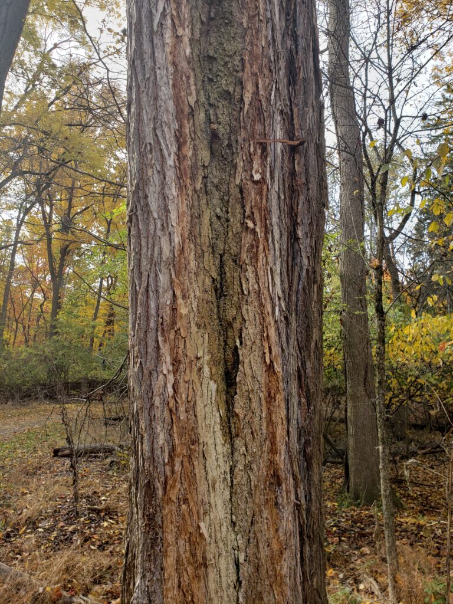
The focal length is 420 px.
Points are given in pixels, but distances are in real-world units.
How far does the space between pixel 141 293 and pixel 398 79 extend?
359cm

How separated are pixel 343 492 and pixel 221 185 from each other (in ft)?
22.1

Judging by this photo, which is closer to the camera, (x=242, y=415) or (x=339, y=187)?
(x=242, y=415)

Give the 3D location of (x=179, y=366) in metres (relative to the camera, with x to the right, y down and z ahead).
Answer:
(-0.15, 0.21, 1.35)

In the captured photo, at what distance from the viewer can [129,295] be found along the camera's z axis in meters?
1.54

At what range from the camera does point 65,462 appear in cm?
798

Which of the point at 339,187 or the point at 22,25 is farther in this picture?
the point at 339,187

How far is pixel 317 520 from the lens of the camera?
1.50m

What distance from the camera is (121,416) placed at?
6.66 meters

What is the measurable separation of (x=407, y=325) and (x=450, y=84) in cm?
334

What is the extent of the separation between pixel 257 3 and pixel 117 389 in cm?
475

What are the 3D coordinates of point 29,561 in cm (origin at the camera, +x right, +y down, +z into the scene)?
(-184, 243, 391)

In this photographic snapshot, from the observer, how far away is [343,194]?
22.1ft

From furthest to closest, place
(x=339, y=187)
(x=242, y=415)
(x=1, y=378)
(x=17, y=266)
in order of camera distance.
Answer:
(x=17, y=266), (x=1, y=378), (x=339, y=187), (x=242, y=415)

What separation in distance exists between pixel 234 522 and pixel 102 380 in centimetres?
1542

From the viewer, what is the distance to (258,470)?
132 centimetres

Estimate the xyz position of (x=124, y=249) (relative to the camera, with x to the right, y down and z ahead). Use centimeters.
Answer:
(-150, -77, 612)

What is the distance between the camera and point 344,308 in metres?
6.54

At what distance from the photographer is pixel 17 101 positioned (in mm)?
11766

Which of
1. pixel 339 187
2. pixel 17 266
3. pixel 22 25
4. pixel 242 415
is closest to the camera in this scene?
pixel 242 415

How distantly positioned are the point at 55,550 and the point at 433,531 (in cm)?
453

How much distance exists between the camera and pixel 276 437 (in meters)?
1.34

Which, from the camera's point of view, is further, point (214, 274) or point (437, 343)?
point (437, 343)
